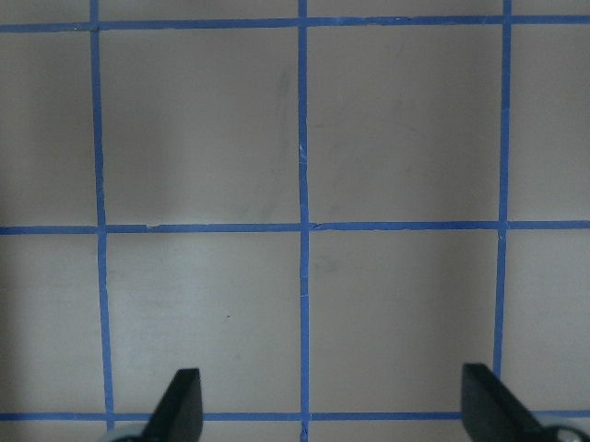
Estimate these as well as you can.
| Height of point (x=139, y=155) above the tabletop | 0.0 centimetres |
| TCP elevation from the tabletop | 36.4 centimetres |
